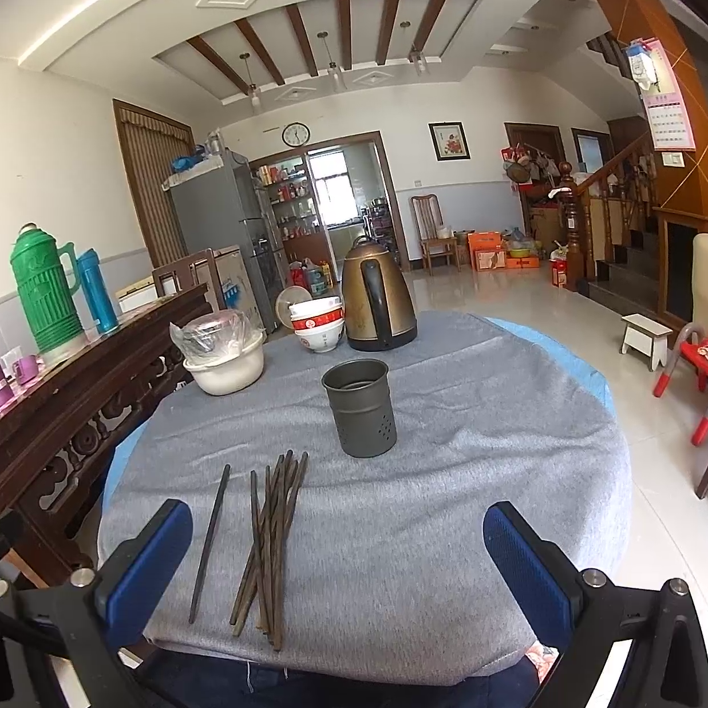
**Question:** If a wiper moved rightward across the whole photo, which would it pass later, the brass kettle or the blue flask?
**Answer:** the brass kettle

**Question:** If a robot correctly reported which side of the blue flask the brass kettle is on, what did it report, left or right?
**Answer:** right

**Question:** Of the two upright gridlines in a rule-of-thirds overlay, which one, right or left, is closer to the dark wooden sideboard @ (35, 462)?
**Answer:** left

